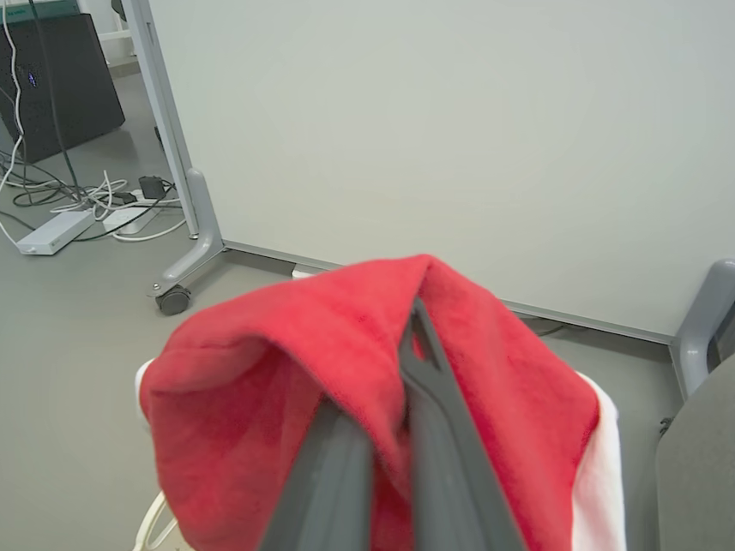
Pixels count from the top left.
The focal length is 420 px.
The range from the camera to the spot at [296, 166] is 76.5 cm.
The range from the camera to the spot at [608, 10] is 46.4 cm.
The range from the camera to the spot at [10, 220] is 123.5 cm.
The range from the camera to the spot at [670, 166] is 52.2 cm.
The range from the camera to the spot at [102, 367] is 76.6 cm.
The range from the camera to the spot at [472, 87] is 57.3 cm.
